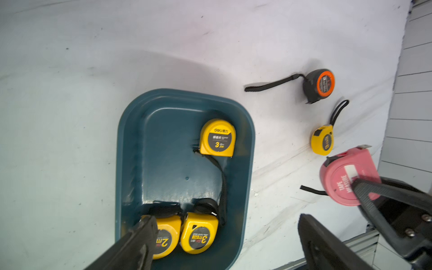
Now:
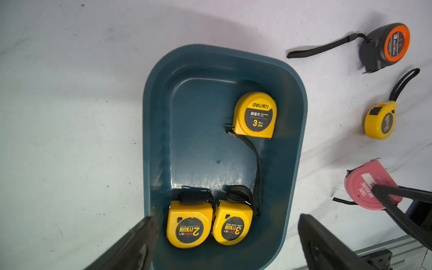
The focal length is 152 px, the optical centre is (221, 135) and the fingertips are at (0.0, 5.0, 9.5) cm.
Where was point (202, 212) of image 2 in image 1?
[171, 224]
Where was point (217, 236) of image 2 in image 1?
[184, 245]
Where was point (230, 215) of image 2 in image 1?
[197, 225]
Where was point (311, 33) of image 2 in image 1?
[263, 73]
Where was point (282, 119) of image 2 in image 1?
[241, 141]
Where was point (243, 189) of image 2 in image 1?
[210, 201]
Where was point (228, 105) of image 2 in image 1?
[195, 130]
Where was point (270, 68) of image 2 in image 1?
[225, 104]
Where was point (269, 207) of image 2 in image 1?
[232, 217]
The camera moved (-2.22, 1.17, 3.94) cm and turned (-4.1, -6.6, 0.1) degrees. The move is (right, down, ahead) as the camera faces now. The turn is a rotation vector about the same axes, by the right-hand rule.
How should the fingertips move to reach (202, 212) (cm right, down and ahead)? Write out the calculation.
In image 1: (171, 224)
Lens distortion: small
Without the rotation = (171, 224) rotated by (4.1, 6.6, -0.1) degrees = (191, 208)
Parallax in x = 191 − 202 = -11 px
Pixels from centre = 191 − 221 = -30 px
Depth = (focal length × move right − pixels from centre × move ahead) / parallax = (152 × (-2.22) − (-30) × 3.94) / (-11) = (-337.44 − (-118.2)) / (-11) = -219.24 / (-11) = 19.9 cm
Right of the camera ≈ -2.5 cm
Down from the camera ≈ 9.5 cm
Offset = (right, down, depth) − fingertips = (-2.5, 9.5, 19.9) − (0.0, 5.0, 9.5) = (-2.5, 4.5, 10.4) cm
Would the fingertips close on that exact spot? no
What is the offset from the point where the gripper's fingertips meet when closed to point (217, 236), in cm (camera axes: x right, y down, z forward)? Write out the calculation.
In image 1: (184, 245)
Lens distortion: small
Without the rotation = (184, 245) rotated by (4.1, 6.6, -0.1) degrees = (204, 227)
Parallax in x = 204 − 217 = -13 px
Pixels from centre = 204 − 221 = -17 px
Depth = (focal length × move right − pixels from centre × move ahead) / parallax = (152 × (-2.22) − (-17) × 3.94) / (-13) = (-337.44 − (-66.98)) / (-13) = -270.46 / (-13) = 20.8 cm
Right of the camera ≈ -0.7 cm
Down from the camera ≈ 13.0 cm
Offset = (right, down, depth) − fingertips = (-0.7, 13.0, 20.8) − (0.0, 5.0, 9.5) = (-0.7, 8.0, 11.3) cm
Would the fingertips close on that exact spot? no
